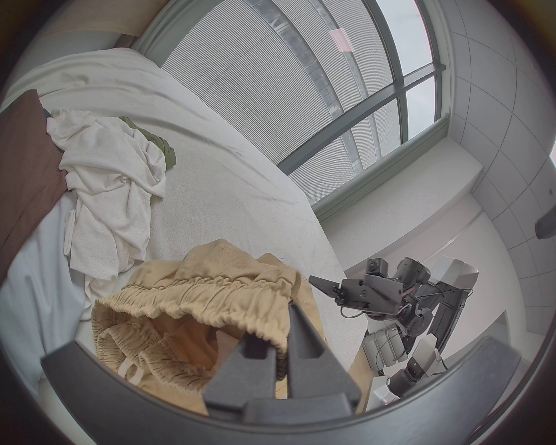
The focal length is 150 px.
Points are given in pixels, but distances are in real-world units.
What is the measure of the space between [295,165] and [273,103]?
606 millimetres

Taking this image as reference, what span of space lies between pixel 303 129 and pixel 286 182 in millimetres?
571

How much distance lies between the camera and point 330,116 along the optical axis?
1203mm

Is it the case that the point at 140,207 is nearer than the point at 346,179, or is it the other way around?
the point at 140,207

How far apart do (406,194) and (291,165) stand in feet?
5.328

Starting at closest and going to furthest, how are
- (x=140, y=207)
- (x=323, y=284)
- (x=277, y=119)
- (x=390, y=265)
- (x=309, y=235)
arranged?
(x=140, y=207)
(x=323, y=284)
(x=309, y=235)
(x=277, y=119)
(x=390, y=265)

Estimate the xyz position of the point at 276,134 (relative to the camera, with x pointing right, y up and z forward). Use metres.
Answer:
(-0.006, 0.790, 1.224)

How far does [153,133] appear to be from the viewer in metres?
0.273

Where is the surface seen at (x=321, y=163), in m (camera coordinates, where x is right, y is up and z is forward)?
(0.468, 0.628, 1.504)

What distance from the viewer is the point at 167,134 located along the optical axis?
0.314m

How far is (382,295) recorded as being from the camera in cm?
17.1

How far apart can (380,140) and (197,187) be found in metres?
2.001

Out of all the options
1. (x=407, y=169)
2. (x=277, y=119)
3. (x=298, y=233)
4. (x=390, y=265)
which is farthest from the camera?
(x=390, y=265)

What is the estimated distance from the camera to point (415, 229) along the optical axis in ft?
5.015

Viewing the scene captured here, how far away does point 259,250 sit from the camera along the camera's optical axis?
392 mm

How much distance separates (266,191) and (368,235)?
1.706m

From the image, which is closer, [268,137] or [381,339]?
[268,137]

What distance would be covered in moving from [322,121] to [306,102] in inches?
10.19

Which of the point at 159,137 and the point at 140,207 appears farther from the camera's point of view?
the point at 159,137

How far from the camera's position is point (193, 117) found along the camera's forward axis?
0.483m

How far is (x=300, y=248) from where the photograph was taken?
24.76 inches

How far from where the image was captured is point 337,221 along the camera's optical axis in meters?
2.078

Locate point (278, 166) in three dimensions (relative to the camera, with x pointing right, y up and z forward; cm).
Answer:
(1.1, 58.3, 149.9)
